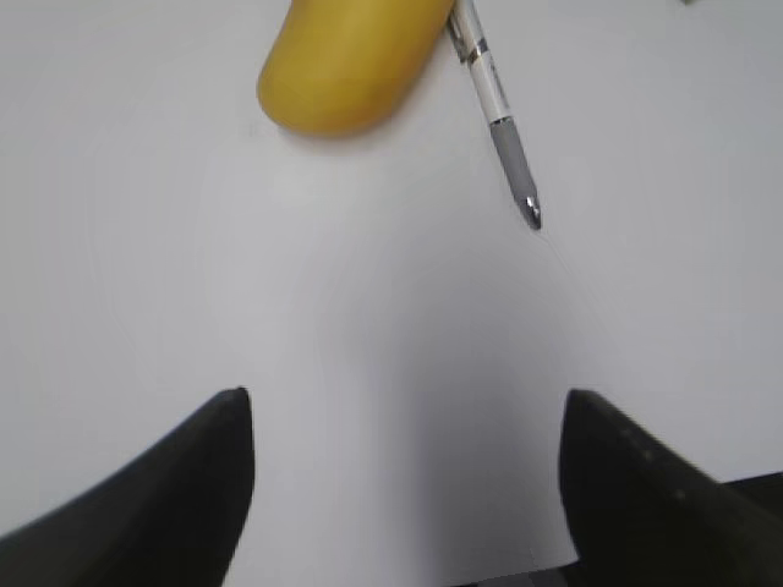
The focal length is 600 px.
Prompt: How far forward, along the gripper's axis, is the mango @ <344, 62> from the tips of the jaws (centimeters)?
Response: 15.8

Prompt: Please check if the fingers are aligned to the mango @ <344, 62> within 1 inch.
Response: No

